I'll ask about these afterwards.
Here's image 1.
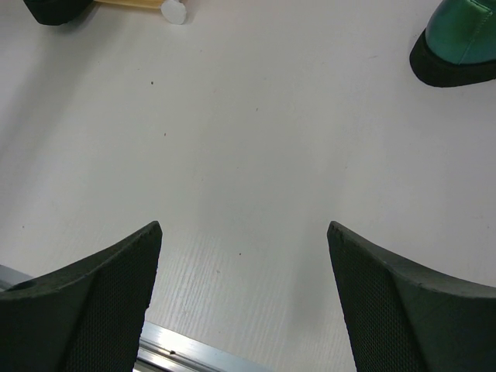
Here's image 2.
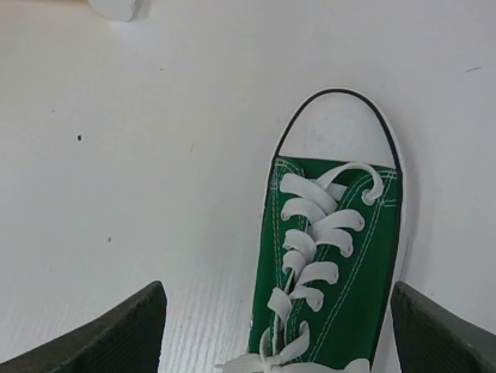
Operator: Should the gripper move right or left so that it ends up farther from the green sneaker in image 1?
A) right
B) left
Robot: B
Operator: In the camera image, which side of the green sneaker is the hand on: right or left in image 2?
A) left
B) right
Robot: A
